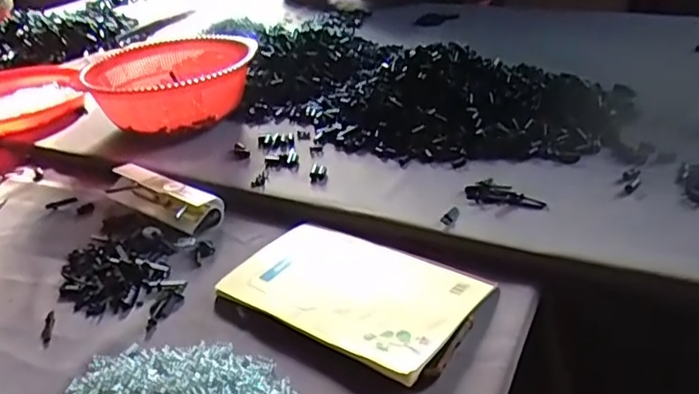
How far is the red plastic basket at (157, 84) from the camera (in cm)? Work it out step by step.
Edges: (79, 75), (255, 55)
Actual size ≈ 25.5 cm
Size in pixels = √((255 - 79)² + (75 - 55)²) = 177 px
Focal length ≈ 600 px
Distance = focal length × actual size / size in pixels = 600 × 25.5 / 177 = 86.4 cm
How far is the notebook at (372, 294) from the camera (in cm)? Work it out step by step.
Edges: (263, 246), (462, 341)
Actual size ≈ 19.0 cm
Size in pixels = √((462 - 263)² + (341 - 246)²) = 221 px
Distance = focal length × actual size / size in pixels = 600 × 19.0 / 221 = 51.6 cm
